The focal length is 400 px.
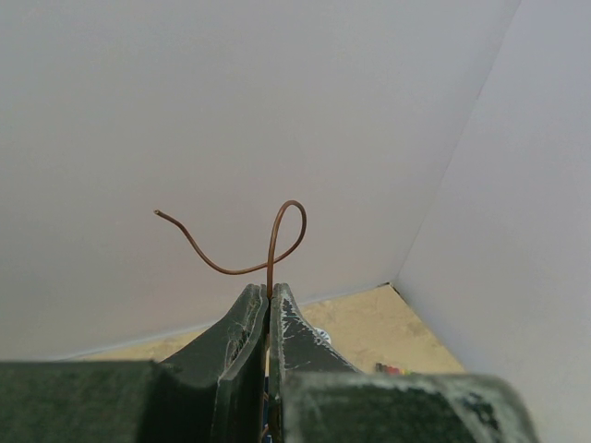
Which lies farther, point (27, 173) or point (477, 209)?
point (477, 209)

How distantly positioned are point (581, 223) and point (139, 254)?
2.494 feet

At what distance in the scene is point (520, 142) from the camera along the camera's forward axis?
2.506 feet

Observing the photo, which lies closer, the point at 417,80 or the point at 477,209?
the point at 417,80

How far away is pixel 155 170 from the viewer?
58.9cm

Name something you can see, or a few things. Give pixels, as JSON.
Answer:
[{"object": "brown cable", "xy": [270, 257]}]

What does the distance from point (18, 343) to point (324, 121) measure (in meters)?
0.643

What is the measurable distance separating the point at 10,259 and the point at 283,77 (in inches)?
19.03

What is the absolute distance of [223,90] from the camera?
56.5 centimetres

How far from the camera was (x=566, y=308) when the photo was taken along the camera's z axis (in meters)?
0.719

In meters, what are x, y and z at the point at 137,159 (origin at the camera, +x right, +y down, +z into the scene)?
(-0.227, -0.089, 0.565)

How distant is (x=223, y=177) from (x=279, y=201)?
128 millimetres

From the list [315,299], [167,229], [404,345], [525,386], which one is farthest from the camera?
[315,299]

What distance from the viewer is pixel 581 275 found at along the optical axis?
0.694 m

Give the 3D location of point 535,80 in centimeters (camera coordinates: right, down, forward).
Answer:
(43.9, -25.8, 72.7)

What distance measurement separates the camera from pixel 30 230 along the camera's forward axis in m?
0.556

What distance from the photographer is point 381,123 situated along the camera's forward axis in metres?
0.741

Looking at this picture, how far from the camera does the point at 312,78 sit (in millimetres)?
620
